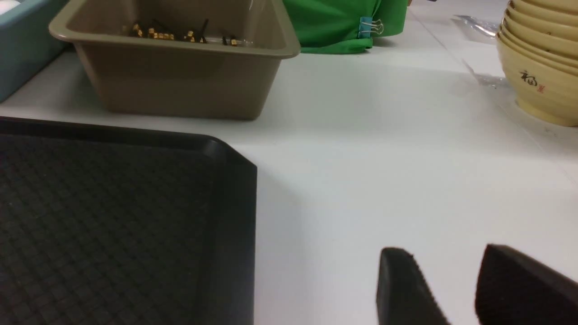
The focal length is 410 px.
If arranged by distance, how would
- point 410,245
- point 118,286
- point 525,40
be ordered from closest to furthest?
point 118,286 → point 410,245 → point 525,40

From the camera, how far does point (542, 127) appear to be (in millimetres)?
518

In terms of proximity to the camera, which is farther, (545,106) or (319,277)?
(545,106)

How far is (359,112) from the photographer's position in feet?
1.699

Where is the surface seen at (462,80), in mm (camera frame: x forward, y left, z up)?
(629, -253, 137)

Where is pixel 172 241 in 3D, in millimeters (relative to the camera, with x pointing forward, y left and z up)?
(295, 89, -52)

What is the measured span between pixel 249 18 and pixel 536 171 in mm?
435

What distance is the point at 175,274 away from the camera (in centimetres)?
27.3

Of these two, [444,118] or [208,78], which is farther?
[444,118]

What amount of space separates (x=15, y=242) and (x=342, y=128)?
33.0 cm

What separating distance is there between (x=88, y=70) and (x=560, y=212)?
463mm

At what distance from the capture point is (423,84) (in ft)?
1.988

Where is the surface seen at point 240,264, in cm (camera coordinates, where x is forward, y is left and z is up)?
(27.8, 3.8, -6.4)

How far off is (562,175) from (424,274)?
0.233 m

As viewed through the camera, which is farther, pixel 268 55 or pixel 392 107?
pixel 392 107

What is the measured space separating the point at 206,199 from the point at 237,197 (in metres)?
0.025

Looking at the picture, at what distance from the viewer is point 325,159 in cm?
42.3

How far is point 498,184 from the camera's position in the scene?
1.345 ft

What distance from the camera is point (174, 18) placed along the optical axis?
61.2cm

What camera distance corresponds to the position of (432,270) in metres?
0.311

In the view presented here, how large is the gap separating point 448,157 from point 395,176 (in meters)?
0.078

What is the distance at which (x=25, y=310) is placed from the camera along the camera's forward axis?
0.240m

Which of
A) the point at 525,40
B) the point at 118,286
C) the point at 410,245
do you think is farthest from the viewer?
the point at 525,40
